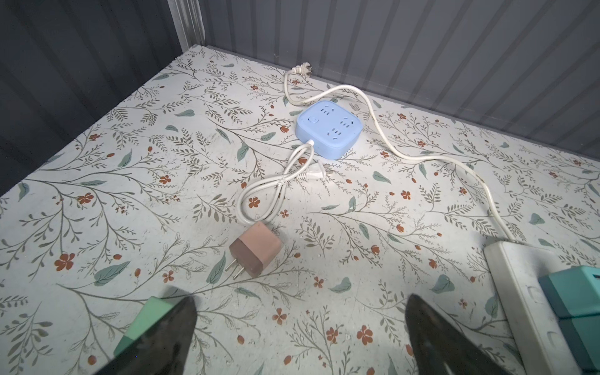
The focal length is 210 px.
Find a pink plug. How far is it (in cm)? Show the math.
Pixel: (255, 248)
Endpoints: (236, 239), (265, 268)
Size in the image = √((265 − 236)² + (268 − 239)²) = 41 px
Actual size ≈ 4.4 cm
Distance = focal length × actual size ÷ size in the image = 210 × 4.4 ÷ 41 = 22.5 cm
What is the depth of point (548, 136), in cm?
48.0
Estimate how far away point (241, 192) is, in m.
0.301
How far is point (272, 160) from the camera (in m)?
0.340
